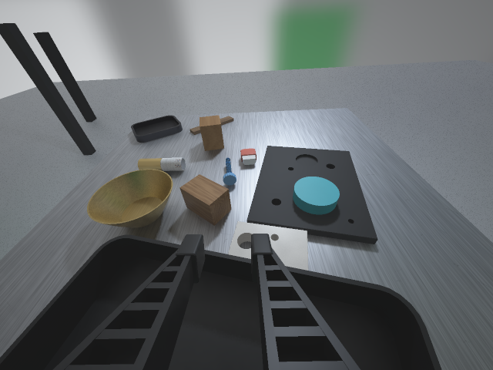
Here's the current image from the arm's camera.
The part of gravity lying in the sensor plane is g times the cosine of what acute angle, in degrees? 41
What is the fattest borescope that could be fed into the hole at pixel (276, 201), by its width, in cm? 1.2
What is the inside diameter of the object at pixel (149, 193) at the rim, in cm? 9.0
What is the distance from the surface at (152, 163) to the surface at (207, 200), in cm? 14.9
